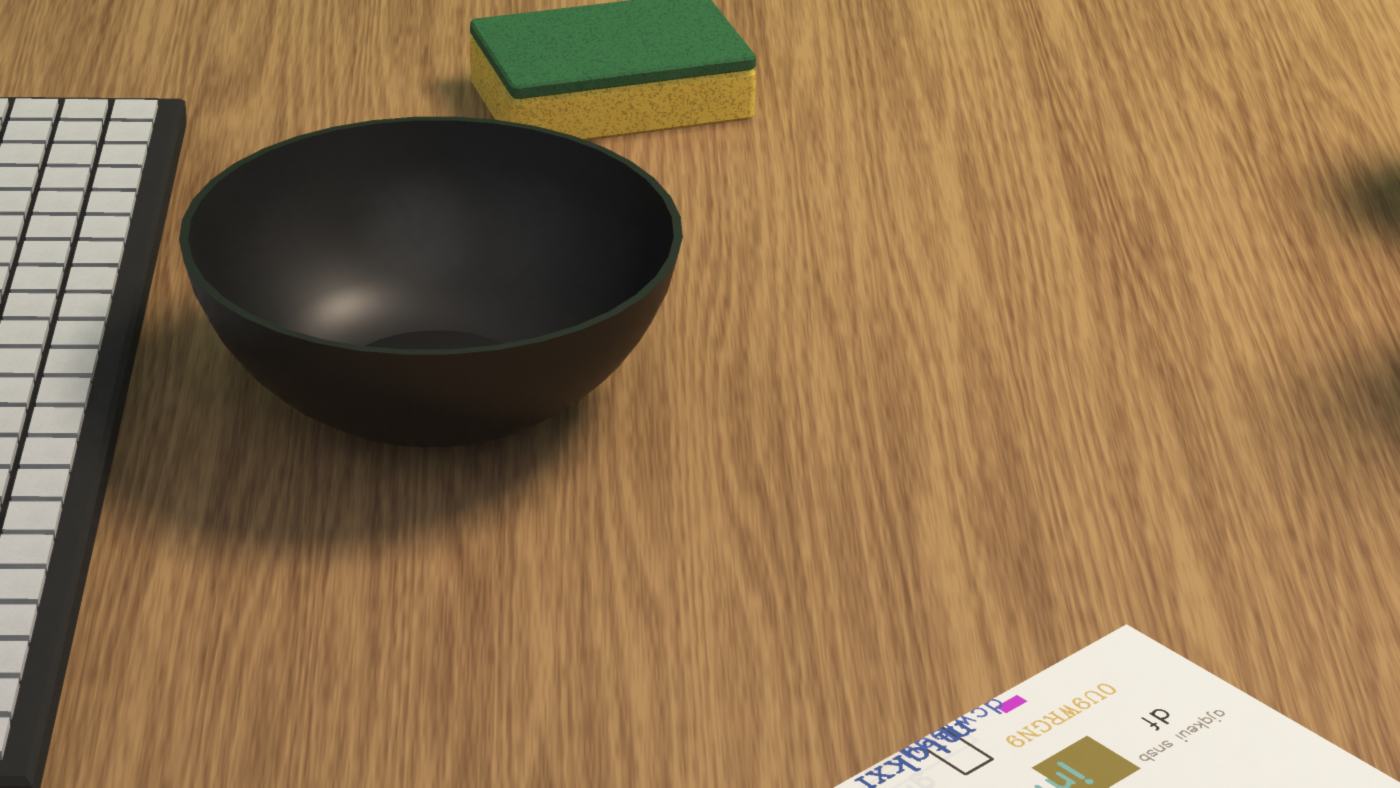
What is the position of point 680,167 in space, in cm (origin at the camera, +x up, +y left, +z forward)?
(8.7, 0.7, 133.4)

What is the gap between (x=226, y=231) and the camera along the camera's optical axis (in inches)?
46.62

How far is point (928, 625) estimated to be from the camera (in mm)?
1074

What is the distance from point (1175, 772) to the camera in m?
1.012

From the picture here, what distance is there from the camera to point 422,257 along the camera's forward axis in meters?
1.228

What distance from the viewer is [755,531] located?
1117 mm

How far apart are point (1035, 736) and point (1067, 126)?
1.333ft

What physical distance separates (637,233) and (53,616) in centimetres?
25.9

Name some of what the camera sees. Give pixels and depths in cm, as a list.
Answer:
- bowl (431, 273): 122.7 cm

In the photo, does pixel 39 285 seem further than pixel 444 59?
No

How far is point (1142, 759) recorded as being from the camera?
1.017 meters

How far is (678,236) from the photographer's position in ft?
3.789

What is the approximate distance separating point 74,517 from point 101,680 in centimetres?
7.1

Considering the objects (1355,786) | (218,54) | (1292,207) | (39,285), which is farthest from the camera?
(218,54)

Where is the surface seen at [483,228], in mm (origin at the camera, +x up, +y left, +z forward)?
(59, 77, 1230)

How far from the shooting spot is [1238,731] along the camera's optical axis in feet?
3.379

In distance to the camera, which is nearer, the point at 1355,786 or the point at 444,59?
the point at 1355,786

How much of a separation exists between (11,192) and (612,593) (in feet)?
1.047
